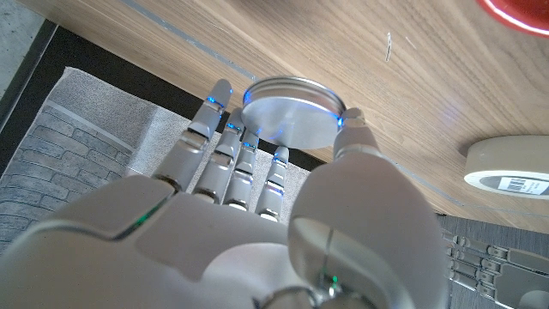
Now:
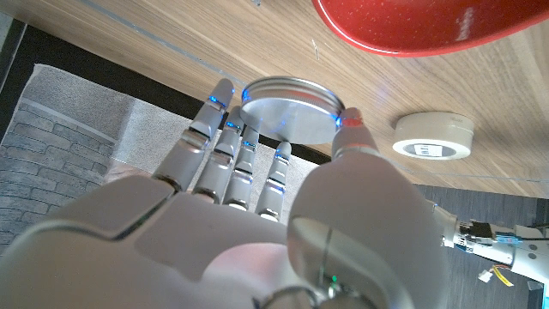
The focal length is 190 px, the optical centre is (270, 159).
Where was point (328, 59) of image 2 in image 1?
[401, 61]
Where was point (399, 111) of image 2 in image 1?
[481, 132]
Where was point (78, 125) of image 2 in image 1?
[98, 131]
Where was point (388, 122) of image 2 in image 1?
[456, 145]
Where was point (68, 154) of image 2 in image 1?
[84, 161]
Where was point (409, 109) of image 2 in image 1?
[499, 130]
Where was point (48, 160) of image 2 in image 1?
[63, 166]
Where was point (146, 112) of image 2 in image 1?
[167, 121]
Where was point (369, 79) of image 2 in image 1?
[454, 88]
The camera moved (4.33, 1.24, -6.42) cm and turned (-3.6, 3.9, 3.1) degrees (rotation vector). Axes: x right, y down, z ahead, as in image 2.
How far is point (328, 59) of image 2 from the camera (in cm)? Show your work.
Same point in image 1: (401, 61)
Lens distortion: small, but non-square pixels can throw off triangulation
Depth ≈ 28.5 cm
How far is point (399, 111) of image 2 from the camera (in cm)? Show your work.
Same point in image 1: (481, 132)
Lens distortion: small
Corrected for the turn = (481, 132) rotated by (3.6, -3.9, -3.1) degrees = (454, 112)
Shift in x = 454 − 399 = 55 px
Pixels from centre = 454 − 270 = 184 px
Depth = (focal length × move right − pixels from centre × move ahead) ÷ shift = (190 × 4.33 − 184 × (-6.42)) ÷ 55 = (822.7 − (-1181.28)) ÷ 55 = 2003.98 ÷ 55 = 36.4 cm
